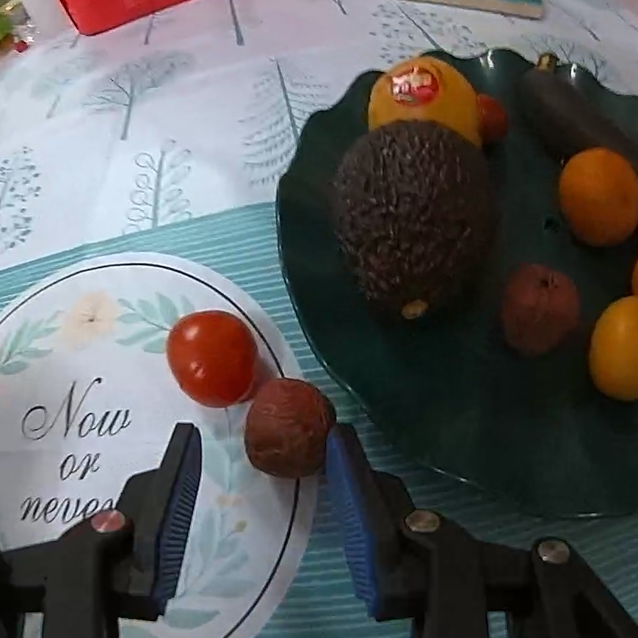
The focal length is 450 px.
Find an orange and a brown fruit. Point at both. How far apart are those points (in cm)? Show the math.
Orange: at (597, 183), depth ≈ 13.1 cm
Brown fruit: at (291, 418), depth ≈ 13.2 cm
Gap across the image ≈ 14.5 cm
Depth gap = 13.2 − 13.1 = 0.1 cm
Distance = √(gap across the image² + depth gap²) = √(14.5² + 0.1²) = 14.5 cm
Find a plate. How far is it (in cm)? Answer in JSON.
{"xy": [63, 401], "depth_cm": 18.5}
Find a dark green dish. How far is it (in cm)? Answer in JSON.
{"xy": [528, 431], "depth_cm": 12.6}
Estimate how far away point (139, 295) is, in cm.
20.4
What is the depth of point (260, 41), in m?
0.300
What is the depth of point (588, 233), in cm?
14.1
